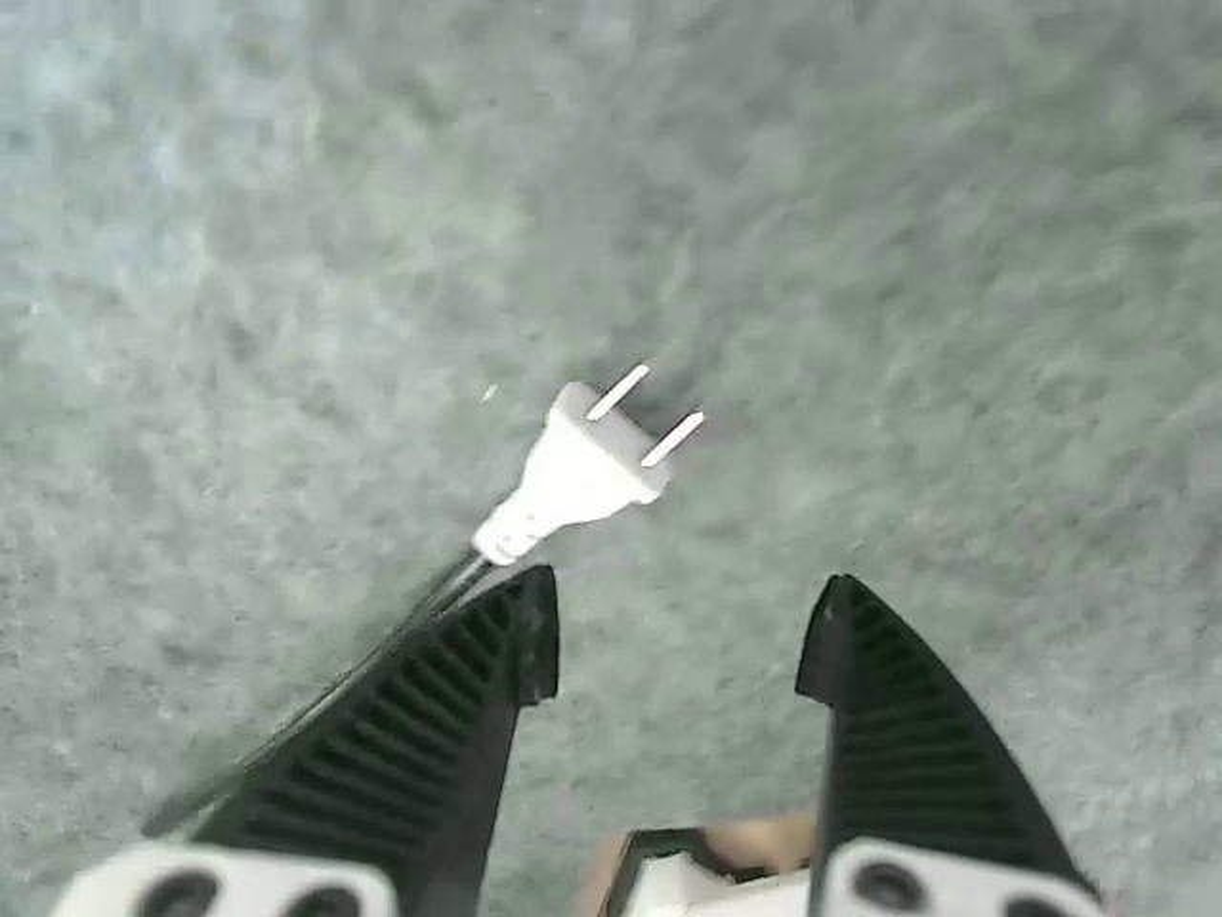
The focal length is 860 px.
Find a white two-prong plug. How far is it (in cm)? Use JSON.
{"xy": [594, 459], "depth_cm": 14.7}
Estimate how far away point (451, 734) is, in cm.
9.6
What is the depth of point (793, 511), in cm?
16.8
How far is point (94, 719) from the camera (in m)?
0.20
